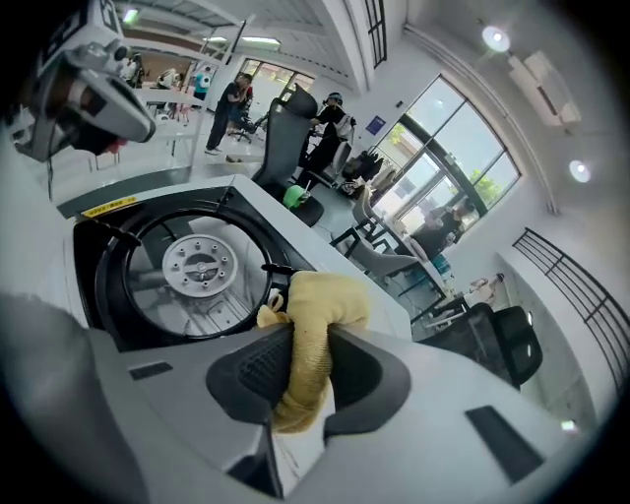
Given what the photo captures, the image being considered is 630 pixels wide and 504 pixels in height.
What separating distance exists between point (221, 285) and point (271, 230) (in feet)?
0.311

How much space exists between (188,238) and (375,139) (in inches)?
166.90

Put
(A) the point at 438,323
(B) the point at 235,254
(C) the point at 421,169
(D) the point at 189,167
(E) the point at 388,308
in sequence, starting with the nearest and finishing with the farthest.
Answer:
1. (B) the point at 235,254
2. (E) the point at 388,308
3. (D) the point at 189,167
4. (A) the point at 438,323
5. (C) the point at 421,169

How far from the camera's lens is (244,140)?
3.281m

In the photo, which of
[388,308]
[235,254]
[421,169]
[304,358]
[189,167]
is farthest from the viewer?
[421,169]

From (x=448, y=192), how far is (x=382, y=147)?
2084 millimetres

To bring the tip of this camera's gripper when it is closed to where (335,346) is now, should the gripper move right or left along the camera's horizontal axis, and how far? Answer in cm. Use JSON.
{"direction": "right", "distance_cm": 2.0}

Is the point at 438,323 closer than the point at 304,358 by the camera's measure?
No

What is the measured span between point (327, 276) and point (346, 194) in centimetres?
406.4

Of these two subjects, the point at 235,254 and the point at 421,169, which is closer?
the point at 235,254

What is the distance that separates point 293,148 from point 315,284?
121.3 cm

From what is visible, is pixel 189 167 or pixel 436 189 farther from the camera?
pixel 436 189

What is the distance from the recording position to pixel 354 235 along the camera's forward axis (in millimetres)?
920

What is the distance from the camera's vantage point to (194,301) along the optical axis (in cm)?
9.5

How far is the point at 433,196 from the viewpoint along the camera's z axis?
10.312ft

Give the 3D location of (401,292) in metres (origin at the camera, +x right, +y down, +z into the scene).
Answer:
(1.495, 0.730, 2.283)

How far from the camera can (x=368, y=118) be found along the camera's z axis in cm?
276.4

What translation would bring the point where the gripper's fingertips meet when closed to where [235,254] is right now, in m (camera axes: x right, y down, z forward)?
(-0.073, -0.049, 0.037)

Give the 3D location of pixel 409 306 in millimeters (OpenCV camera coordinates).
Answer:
(1636, 960, 2185)

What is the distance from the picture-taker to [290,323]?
0.096 m

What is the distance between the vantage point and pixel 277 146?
0.831 m

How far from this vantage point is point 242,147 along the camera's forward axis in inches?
114.96

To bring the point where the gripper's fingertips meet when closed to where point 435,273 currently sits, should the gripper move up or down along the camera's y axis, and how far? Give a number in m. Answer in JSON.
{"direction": "down", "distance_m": 0.207}

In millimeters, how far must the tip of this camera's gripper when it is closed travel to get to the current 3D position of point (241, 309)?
56

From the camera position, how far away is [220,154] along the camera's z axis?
224.3 cm

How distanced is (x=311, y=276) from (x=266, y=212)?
285mm

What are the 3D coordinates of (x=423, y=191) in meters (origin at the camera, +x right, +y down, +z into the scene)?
(2.849, -1.526, 3.192)
